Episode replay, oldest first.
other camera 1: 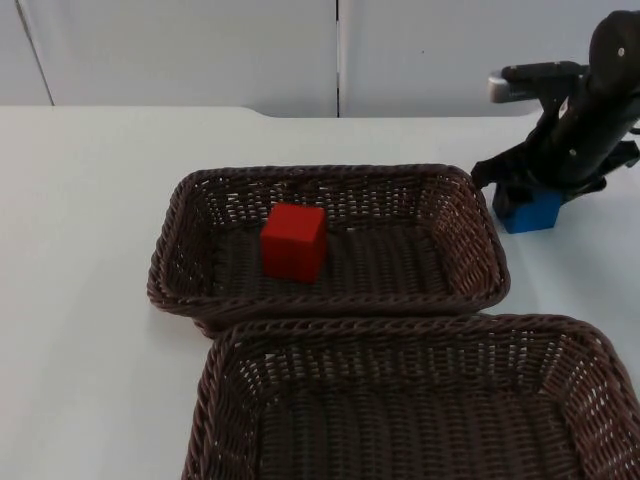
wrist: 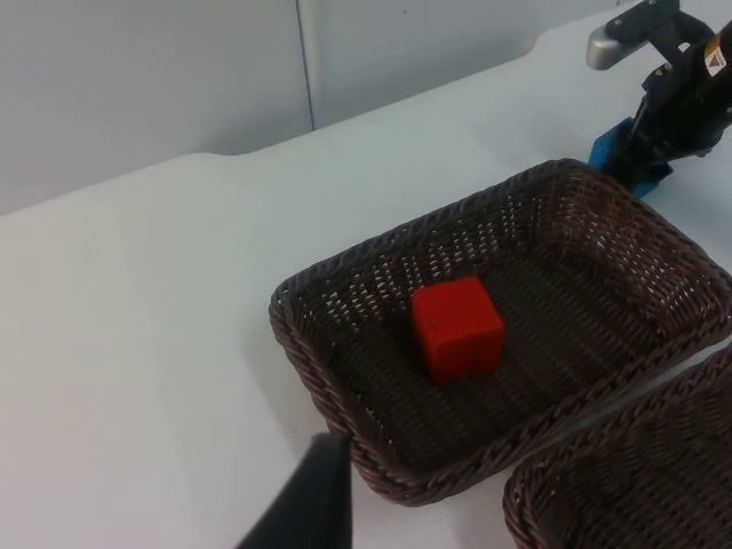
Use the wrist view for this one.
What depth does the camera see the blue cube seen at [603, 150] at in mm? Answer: 611 millimeters.
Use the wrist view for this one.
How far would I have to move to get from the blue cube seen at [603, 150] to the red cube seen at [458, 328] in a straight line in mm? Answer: 249 millimeters.
